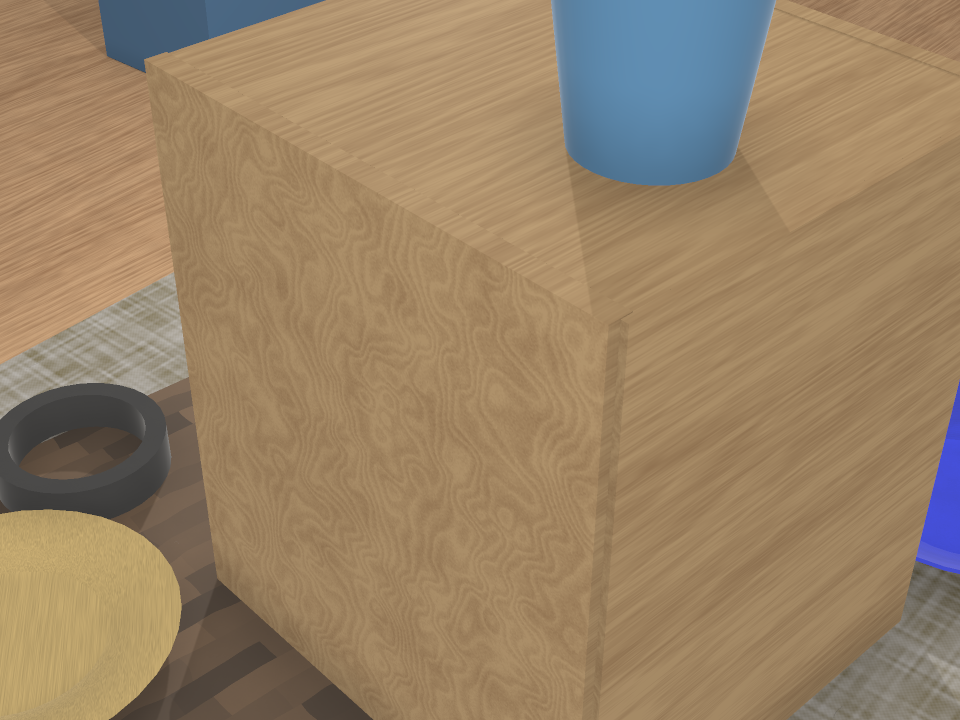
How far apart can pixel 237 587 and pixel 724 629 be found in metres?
0.275

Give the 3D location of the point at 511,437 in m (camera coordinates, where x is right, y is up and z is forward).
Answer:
(0.011, -0.027, 0.512)

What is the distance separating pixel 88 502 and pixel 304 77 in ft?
1.044

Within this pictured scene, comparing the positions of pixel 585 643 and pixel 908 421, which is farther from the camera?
pixel 908 421

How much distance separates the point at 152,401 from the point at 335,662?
9.07 inches

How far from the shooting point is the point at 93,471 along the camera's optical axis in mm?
844

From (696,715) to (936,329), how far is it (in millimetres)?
191

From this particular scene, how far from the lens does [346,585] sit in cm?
66.0

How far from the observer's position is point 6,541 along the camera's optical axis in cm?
78.0

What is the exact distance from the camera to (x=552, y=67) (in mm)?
597

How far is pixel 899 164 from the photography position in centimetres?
53.2

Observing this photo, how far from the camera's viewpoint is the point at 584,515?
499mm

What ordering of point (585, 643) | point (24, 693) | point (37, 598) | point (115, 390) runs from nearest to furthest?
1. point (585, 643)
2. point (24, 693)
3. point (37, 598)
4. point (115, 390)

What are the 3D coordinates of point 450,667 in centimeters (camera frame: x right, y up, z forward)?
(-1.2, -12.9, 61.7)

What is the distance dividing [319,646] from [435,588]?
134mm

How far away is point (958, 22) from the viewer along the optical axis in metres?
2.953

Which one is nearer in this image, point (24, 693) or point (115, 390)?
point (24, 693)

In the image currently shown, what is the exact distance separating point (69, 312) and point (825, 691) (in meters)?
1.601

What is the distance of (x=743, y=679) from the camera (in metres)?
0.639

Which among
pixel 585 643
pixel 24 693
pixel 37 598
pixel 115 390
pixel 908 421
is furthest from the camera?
pixel 115 390

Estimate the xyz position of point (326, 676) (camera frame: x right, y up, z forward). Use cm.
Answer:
(-7.5, -15.5, 71.9)

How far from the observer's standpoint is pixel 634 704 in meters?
0.573

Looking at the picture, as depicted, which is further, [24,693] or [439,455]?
[24,693]
